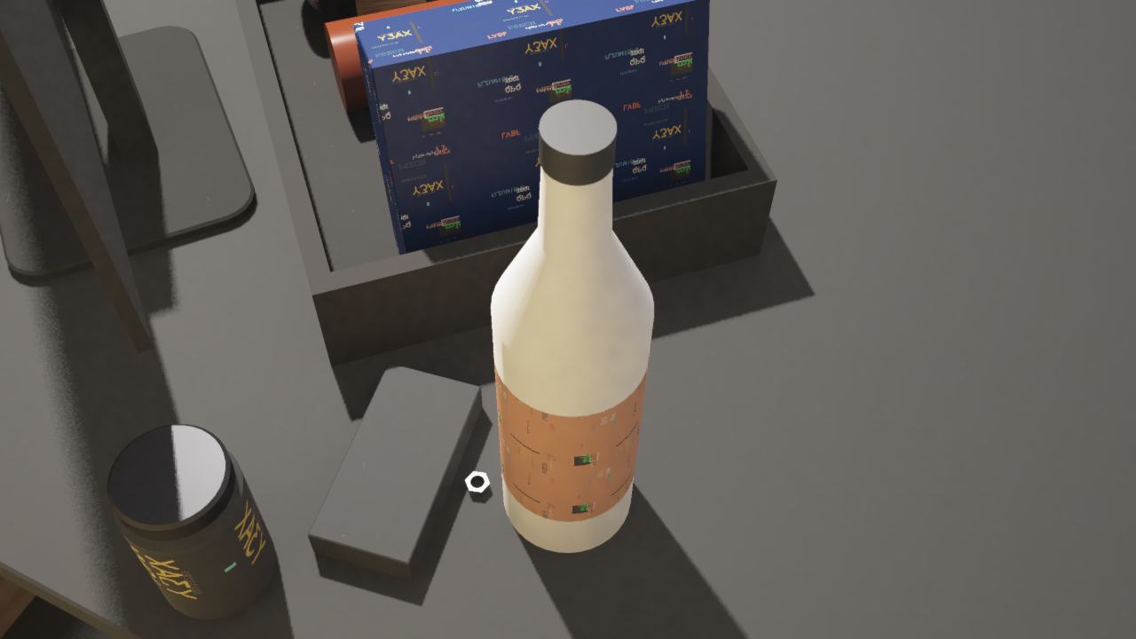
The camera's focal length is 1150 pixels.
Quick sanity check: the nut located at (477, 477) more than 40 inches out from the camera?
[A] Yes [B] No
B

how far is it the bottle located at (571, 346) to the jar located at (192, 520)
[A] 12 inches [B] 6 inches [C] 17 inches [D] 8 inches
D

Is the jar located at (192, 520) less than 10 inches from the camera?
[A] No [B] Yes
A

